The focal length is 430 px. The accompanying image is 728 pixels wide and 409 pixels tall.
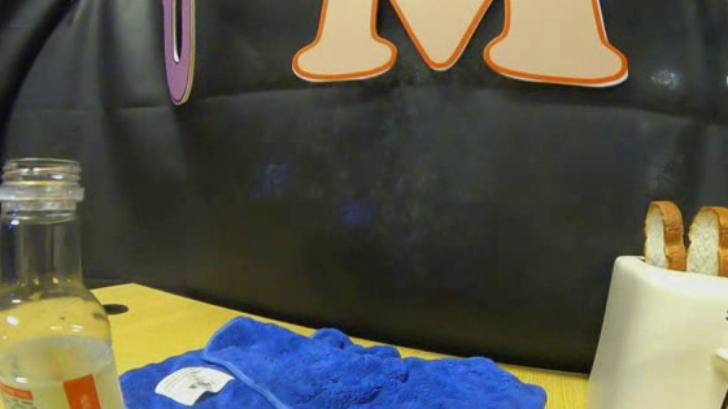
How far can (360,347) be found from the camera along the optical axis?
444 millimetres

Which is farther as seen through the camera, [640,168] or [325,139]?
[325,139]

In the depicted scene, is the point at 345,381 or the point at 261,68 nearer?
the point at 345,381

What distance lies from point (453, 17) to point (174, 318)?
1.922 feet

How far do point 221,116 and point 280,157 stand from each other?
132mm

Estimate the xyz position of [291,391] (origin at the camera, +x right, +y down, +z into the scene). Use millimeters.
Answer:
(-63, 166, 293)

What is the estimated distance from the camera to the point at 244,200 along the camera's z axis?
1.824 feet

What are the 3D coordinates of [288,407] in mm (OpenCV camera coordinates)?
(-62, 171, 274)

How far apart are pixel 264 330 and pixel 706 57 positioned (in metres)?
0.623

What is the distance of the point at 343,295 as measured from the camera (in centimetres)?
51.2

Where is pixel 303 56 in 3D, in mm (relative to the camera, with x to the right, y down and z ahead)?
(-82, -218, 496)

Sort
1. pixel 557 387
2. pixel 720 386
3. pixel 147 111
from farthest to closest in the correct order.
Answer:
pixel 147 111 → pixel 557 387 → pixel 720 386

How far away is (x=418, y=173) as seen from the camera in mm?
454

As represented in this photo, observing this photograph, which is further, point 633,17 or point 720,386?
point 633,17

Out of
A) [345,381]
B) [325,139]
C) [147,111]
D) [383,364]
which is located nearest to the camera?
[345,381]

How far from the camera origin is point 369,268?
1.612 feet

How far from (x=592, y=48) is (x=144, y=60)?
0.717m

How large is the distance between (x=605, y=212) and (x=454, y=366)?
23.7cm

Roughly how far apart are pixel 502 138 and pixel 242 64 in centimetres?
37.4

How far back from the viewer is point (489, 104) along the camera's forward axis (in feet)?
1.363

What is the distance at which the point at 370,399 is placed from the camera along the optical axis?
282 mm

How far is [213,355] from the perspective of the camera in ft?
1.266

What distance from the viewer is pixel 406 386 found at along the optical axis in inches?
11.52
